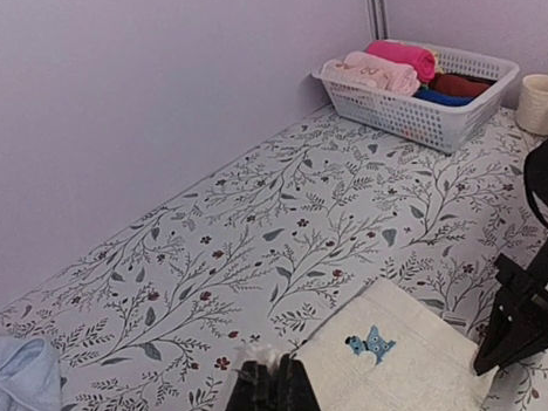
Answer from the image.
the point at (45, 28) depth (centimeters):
43
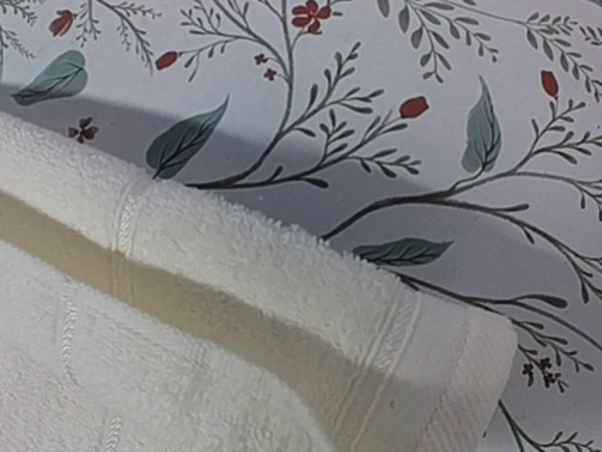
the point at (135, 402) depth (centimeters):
13
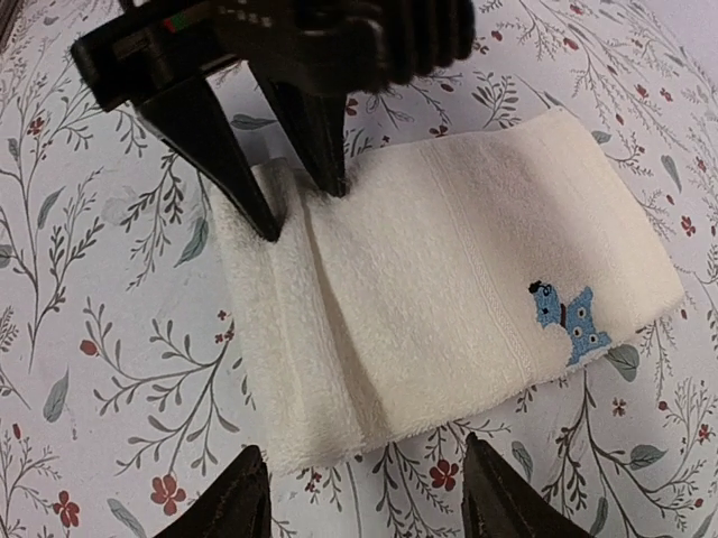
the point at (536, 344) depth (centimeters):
15
